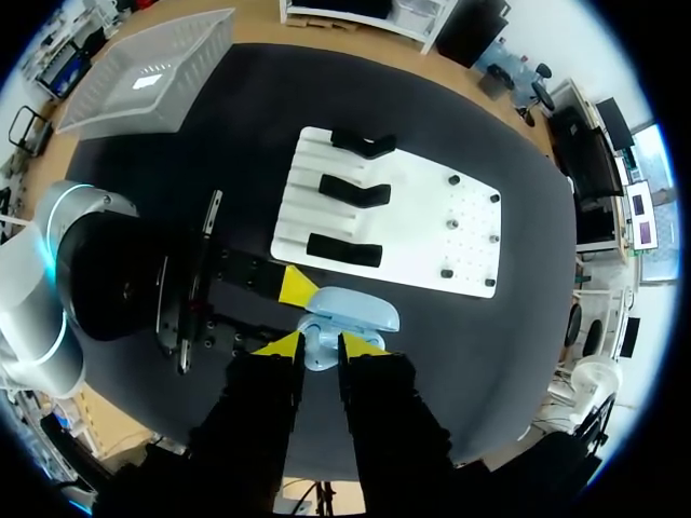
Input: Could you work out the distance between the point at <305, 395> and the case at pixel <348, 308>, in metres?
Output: 0.188 meters
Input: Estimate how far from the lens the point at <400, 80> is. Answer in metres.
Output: 0.271 meters
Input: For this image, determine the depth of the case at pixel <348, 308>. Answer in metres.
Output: 0.107 meters
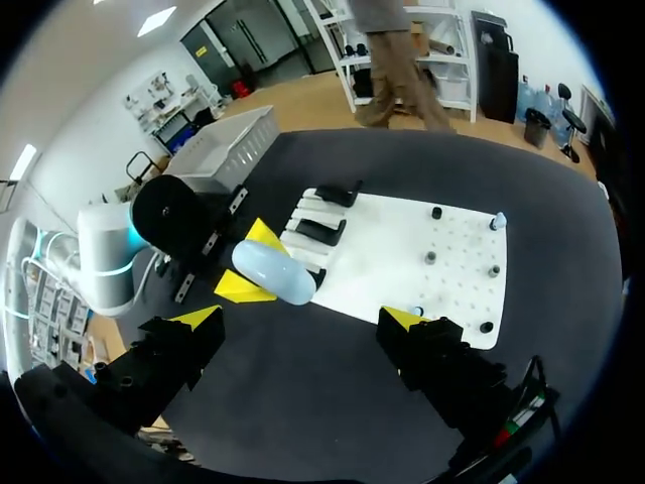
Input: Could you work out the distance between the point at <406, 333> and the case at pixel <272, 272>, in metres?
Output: 0.073 meters
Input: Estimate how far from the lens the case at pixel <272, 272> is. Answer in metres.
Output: 0.112 meters
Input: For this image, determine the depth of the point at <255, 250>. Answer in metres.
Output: 0.118 meters
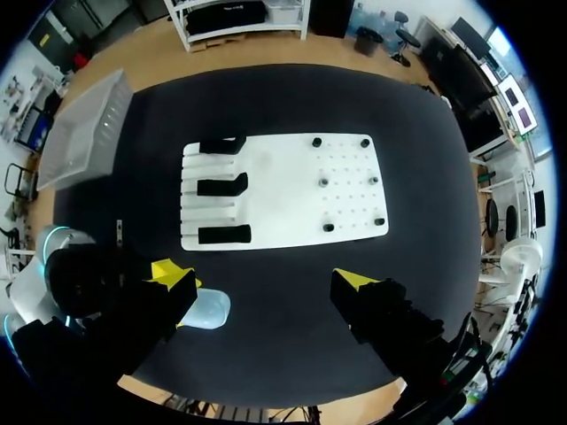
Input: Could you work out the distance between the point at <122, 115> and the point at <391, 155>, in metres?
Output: 0.531 meters
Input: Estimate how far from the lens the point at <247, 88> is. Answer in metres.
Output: 0.281 meters
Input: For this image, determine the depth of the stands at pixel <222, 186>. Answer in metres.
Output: 0.226 meters
